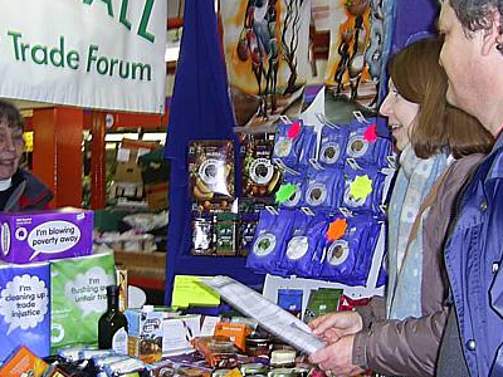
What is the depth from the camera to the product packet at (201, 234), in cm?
420.3
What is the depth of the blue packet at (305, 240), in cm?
370.1
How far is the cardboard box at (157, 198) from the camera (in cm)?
823.4
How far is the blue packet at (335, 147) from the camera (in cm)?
380.5
